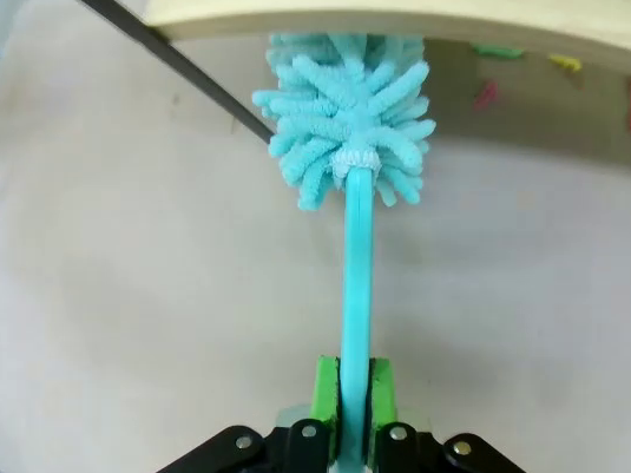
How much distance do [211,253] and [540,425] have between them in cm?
24.8

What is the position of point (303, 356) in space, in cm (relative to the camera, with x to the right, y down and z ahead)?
(-0.8, 7.8, 27.4)

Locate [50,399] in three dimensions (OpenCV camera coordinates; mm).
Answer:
(-281, 167, 372)

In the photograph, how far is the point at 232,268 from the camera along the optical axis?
0.972ft

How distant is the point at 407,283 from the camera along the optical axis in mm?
253

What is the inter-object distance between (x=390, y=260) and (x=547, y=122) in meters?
0.129

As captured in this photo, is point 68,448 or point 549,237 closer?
point 549,237

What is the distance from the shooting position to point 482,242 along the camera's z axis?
238 mm

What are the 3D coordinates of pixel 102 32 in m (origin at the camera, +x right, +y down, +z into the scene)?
(-0.217, -0.211, 0.371)

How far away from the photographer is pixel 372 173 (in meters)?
0.133

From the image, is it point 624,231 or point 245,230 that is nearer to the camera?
point 624,231

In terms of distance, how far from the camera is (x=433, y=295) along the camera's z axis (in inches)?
9.73

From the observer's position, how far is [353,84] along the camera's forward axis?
0.138 m

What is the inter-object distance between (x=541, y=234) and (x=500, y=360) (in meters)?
0.078

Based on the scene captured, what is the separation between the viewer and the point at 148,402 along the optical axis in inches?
12.58

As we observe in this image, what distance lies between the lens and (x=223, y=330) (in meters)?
0.297

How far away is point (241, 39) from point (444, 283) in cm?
23.2

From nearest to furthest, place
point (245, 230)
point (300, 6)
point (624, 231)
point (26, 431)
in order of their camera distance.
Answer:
point (300, 6)
point (624, 231)
point (245, 230)
point (26, 431)

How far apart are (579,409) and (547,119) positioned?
175 mm

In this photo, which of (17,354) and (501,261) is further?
(17,354)

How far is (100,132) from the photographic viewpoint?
356 mm

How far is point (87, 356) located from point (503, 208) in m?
0.361

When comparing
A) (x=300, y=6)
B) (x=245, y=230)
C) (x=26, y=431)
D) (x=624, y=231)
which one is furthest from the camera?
(x=26, y=431)
